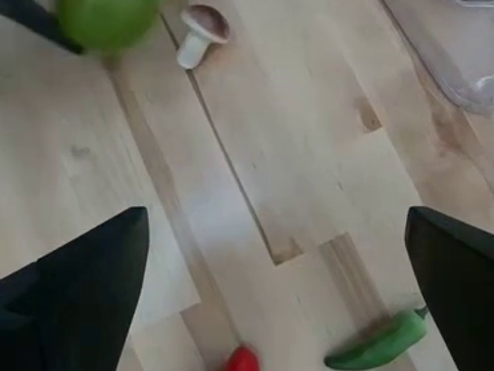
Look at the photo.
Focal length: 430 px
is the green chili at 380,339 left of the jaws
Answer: no
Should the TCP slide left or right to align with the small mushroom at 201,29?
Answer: left
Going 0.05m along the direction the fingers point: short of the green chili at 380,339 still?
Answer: yes
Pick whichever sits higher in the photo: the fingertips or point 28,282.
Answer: the fingertips
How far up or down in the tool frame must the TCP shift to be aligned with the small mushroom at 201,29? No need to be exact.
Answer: 4cm up
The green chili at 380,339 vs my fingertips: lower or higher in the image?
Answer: lower
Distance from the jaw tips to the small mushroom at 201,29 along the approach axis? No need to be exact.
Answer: about 15cm
